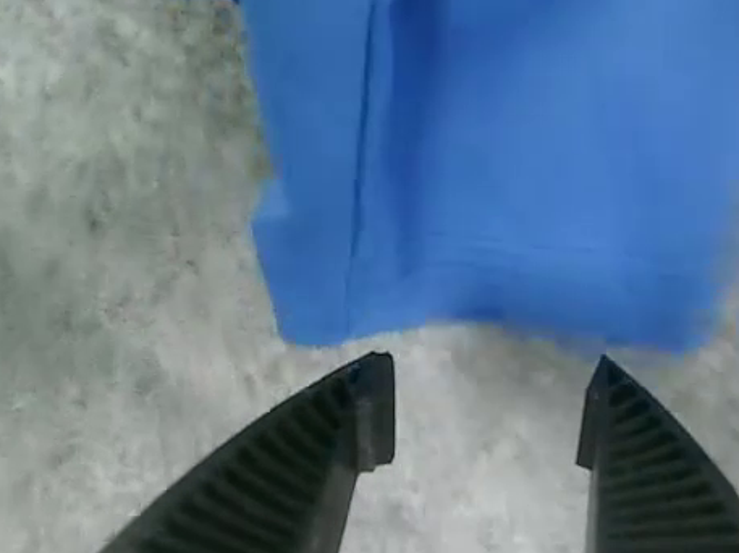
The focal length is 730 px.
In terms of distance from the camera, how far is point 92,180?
15.2 cm

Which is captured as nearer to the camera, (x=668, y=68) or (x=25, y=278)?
(x=668, y=68)

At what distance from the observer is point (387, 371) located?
13.0cm

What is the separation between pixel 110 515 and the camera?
6.87 inches

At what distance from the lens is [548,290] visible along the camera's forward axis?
0.489 feet

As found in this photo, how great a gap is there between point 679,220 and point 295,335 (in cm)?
8.4

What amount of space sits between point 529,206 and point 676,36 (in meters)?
0.043

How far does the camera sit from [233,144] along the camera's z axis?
149 mm

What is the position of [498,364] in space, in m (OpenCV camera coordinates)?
(0.029, 0.020, 0.160)

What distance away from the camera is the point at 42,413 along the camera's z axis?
0.167 metres

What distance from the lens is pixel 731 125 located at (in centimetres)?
13.9

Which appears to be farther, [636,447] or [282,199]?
[282,199]

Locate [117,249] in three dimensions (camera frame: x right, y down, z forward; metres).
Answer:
(-0.051, -0.006, 0.156)

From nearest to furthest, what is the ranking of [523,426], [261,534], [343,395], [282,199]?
1. [261,534]
2. [343,395]
3. [282,199]
4. [523,426]

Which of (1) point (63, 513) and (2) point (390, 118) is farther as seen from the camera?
(1) point (63, 513)

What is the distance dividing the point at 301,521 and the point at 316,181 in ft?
0.220

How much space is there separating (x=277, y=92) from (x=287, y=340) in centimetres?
5.4

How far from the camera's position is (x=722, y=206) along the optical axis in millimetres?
144

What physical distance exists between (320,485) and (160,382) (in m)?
0.073

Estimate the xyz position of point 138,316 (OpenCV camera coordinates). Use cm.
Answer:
(-4.8, 0.8, 16.0)

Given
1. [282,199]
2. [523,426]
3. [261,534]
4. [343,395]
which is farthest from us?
[523,426]

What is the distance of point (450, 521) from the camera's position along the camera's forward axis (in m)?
0.172
